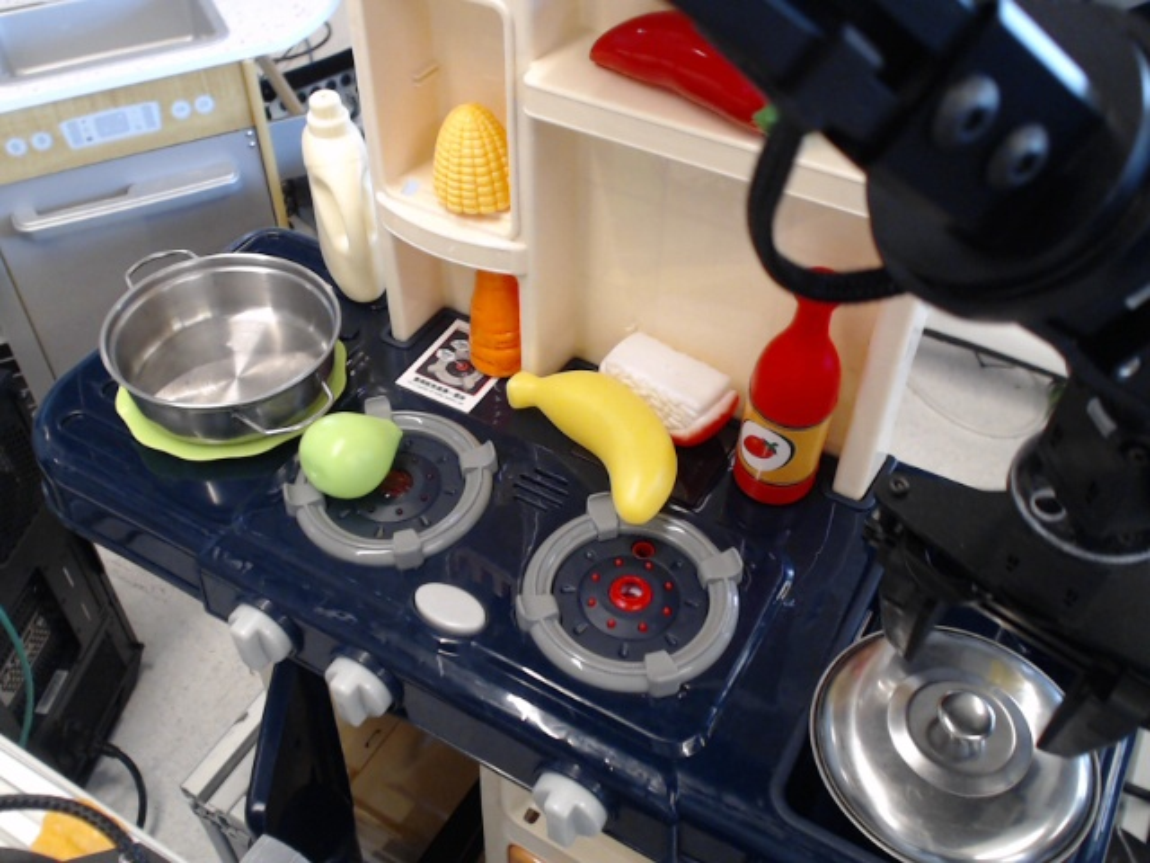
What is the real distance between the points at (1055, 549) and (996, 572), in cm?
3.9
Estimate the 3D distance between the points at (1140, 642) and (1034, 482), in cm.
6.1
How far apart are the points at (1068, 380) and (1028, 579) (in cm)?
6.0
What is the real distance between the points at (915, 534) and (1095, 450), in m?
0.087
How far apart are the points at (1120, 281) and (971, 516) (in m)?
0.170
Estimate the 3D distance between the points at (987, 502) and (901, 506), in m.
0.025
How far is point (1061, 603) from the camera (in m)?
0.285
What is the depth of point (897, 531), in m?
0.331
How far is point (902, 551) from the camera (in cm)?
32.3
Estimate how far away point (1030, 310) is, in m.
0.157
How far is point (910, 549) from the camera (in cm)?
32.3
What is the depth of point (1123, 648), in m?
0.287
